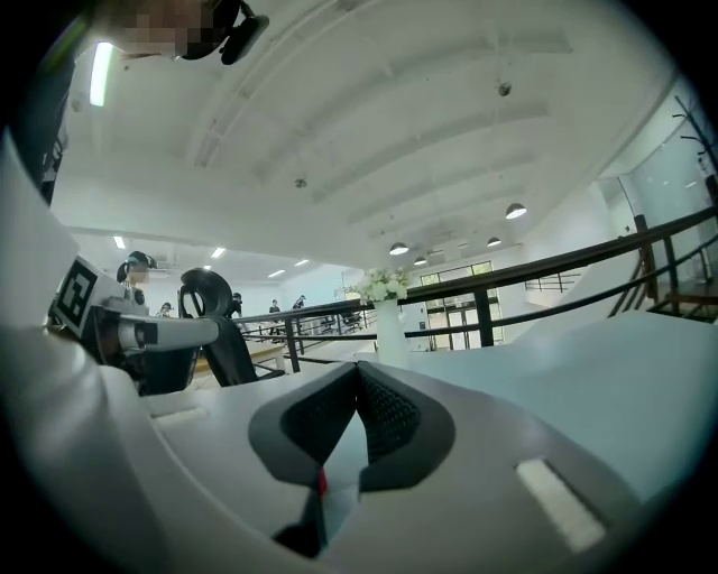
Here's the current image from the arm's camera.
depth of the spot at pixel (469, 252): 565 cm
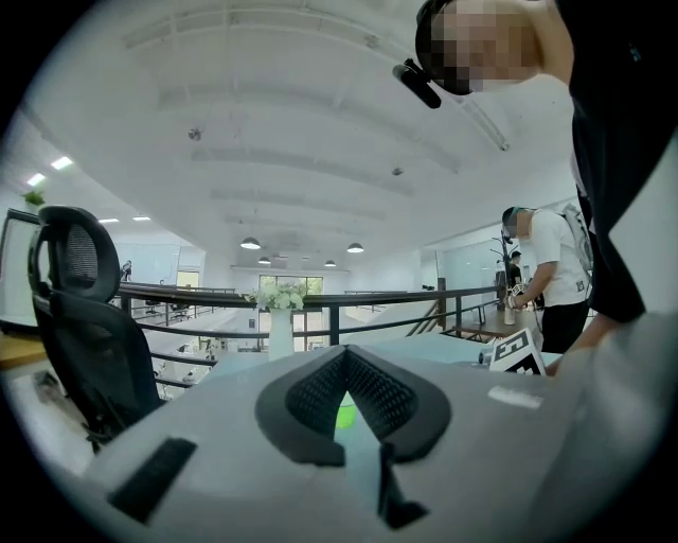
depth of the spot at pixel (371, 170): 333 cm
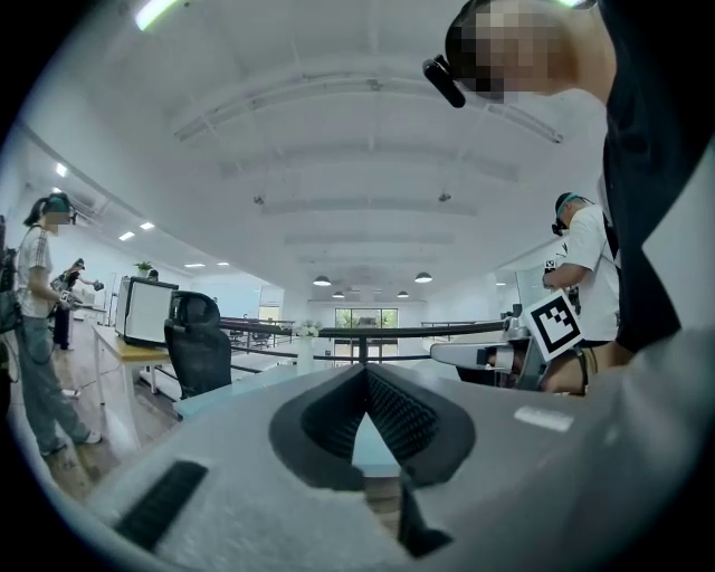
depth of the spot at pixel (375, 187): 327 cm
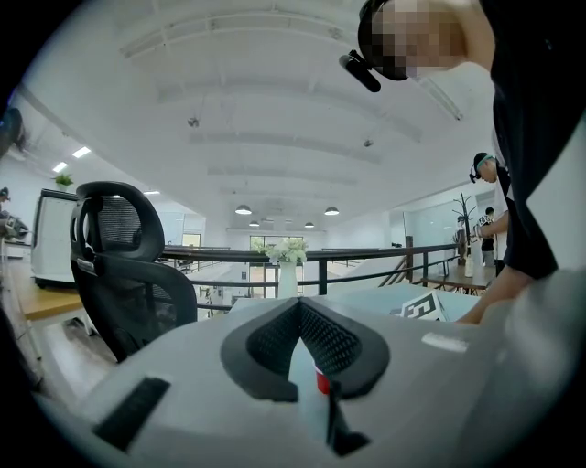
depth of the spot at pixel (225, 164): 393 cm
